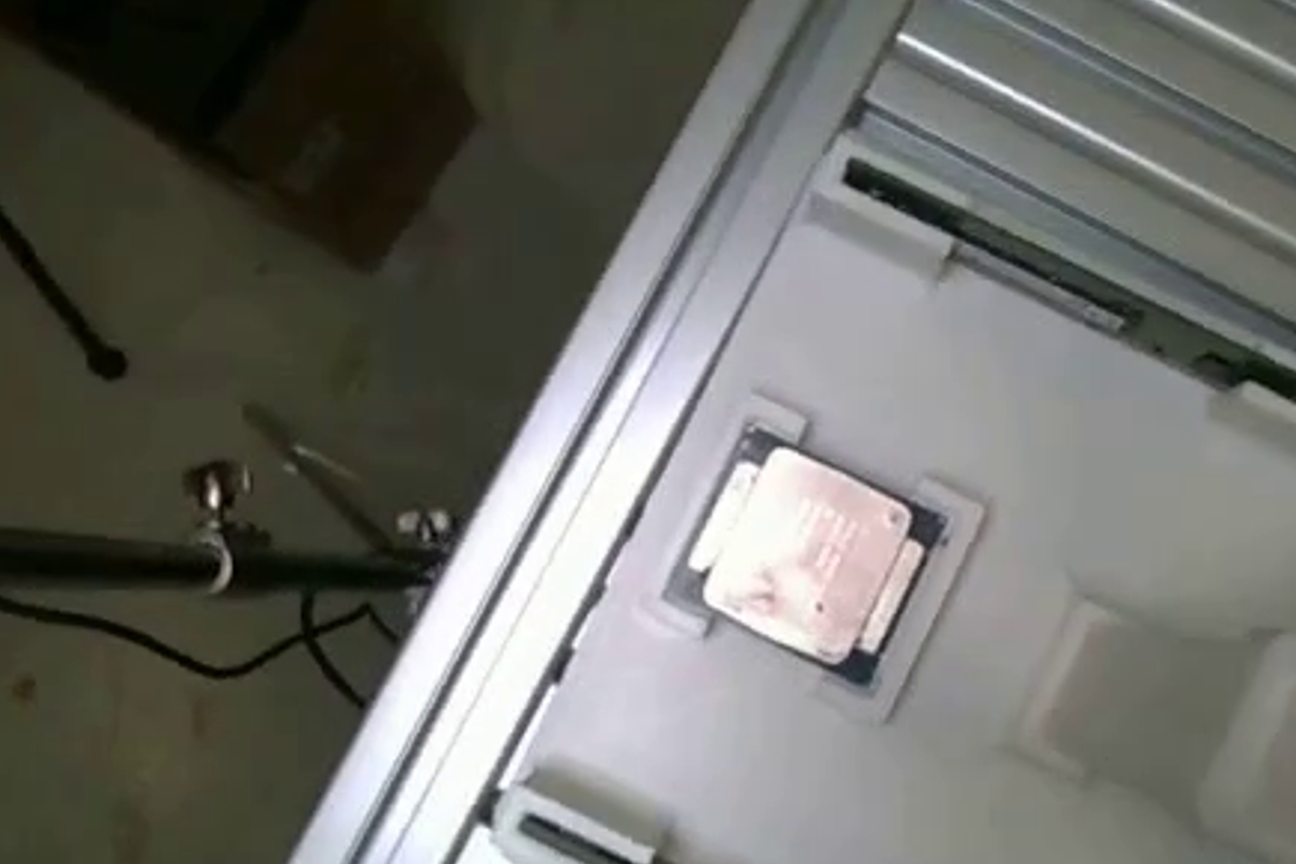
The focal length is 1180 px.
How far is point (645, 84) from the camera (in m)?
1.174
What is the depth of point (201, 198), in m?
1.187
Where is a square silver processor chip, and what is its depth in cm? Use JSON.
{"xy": [808, 555], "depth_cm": 27.5}
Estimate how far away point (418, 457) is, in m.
1.155
